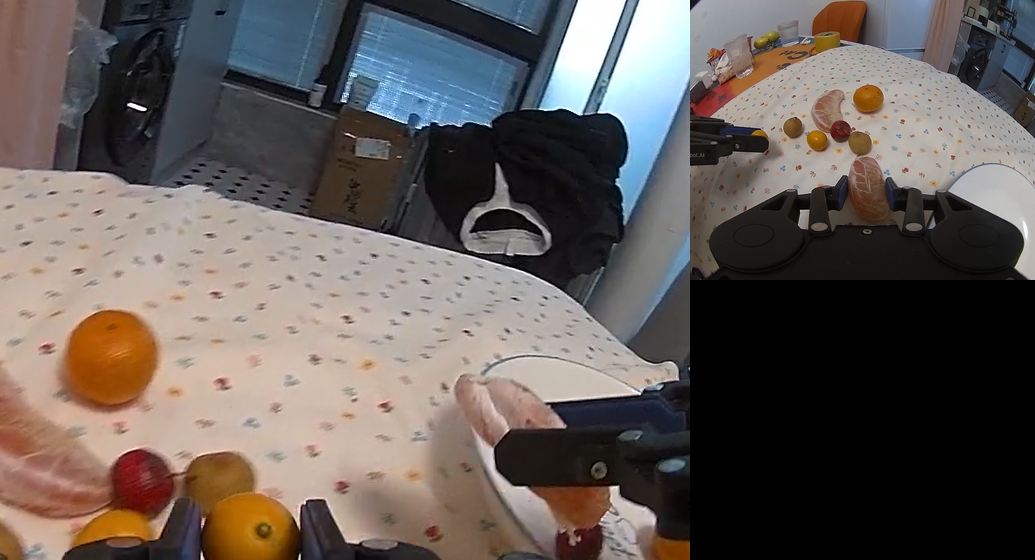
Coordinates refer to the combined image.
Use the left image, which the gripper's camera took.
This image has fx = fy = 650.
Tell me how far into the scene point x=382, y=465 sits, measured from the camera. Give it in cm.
about 30.1cm
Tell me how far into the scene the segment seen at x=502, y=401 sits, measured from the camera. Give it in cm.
about 21.9cm
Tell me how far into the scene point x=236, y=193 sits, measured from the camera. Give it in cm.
about 257.2cm
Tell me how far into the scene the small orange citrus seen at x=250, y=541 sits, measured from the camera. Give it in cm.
about 12.9cm
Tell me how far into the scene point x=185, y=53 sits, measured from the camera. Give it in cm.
about 211.9cm
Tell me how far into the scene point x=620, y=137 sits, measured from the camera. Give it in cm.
about 133.1cm
